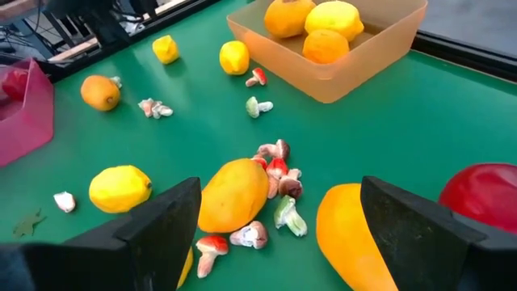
**Question:** How much should the end effector move right or left, up or down, and forward or back to get to the orange fruit seen at <325, 44>?
**Answer:** Right: 8.0 cm; up: 5.6 cm; forward: 28.4 cm

**Question:** Is the yellow-orange oval fruit seen at <234, 195> less than 5 cm from where the fingers end?
**Answer:** Nope

